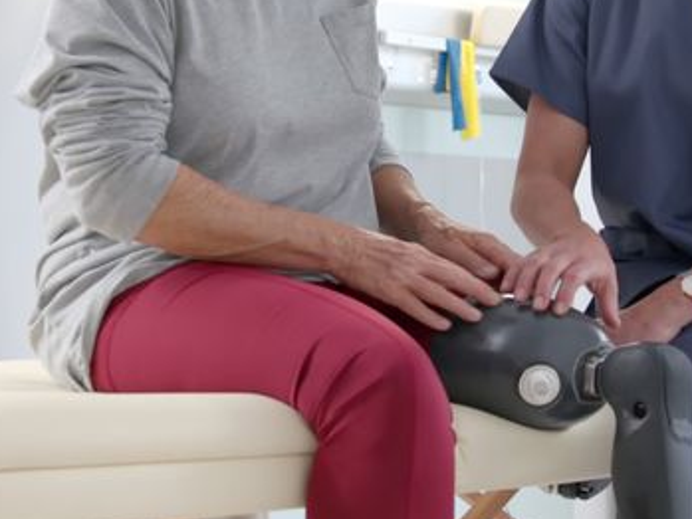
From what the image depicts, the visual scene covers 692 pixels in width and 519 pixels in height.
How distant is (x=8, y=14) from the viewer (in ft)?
9.92

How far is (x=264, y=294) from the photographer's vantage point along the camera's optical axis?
1.47 meters

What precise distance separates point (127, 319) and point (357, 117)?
34 centimetres

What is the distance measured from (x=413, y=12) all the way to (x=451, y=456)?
2.39 m

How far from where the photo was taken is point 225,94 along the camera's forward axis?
63.2 inches

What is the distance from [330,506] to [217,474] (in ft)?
0.31

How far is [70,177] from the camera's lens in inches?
59.3

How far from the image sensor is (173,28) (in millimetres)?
1584

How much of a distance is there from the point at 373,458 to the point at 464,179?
265cm

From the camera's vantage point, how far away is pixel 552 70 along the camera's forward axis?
6.33 ft

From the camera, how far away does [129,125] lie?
4.91 ft

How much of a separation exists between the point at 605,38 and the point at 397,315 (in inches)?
17.4

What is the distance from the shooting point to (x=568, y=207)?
188cm

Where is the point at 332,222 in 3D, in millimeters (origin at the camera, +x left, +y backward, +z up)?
(13, -1583, 34)

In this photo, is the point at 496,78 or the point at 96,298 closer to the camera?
the point at 96,298

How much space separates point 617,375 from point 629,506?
119 mm

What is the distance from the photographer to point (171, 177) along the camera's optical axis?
149 centimetres

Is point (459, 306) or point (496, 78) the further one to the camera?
point (496, 78)

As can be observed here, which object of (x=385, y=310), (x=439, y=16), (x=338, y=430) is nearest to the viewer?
(x=338, y=430)

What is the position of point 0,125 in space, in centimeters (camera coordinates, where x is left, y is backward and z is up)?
(61, -302, 24)

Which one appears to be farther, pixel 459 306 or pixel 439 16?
pixel 439 16

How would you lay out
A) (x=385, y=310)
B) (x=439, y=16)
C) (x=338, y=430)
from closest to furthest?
(x=338, y=430) < (x=385, y=310) < (x=439, y=16)

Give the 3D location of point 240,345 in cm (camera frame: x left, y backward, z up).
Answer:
(9, -144, -7)
